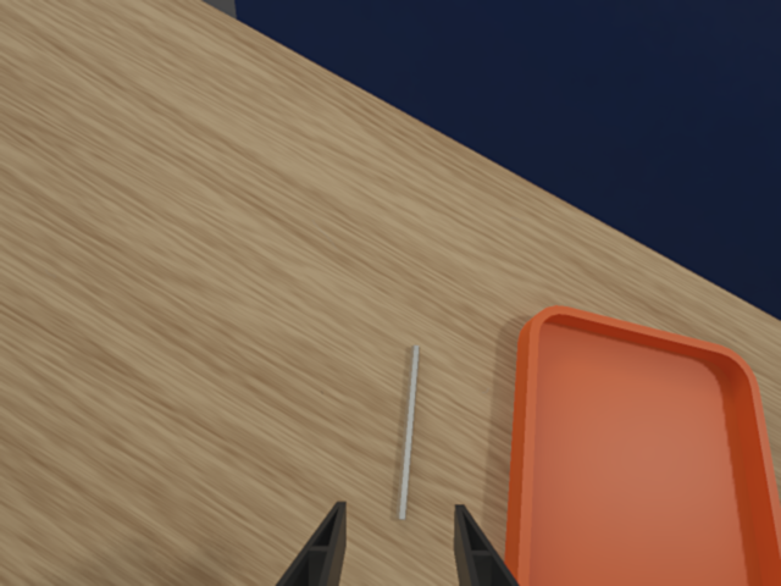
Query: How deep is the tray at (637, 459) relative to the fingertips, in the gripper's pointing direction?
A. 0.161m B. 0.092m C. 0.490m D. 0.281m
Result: B.
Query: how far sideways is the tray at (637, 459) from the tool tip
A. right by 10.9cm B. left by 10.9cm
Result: A.
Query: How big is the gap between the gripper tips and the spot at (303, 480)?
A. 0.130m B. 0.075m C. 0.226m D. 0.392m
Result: B.
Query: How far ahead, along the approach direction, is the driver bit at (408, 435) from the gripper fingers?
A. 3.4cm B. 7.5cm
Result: B.
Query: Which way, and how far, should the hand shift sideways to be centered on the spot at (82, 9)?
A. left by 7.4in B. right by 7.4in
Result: A.
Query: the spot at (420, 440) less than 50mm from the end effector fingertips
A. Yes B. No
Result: B.
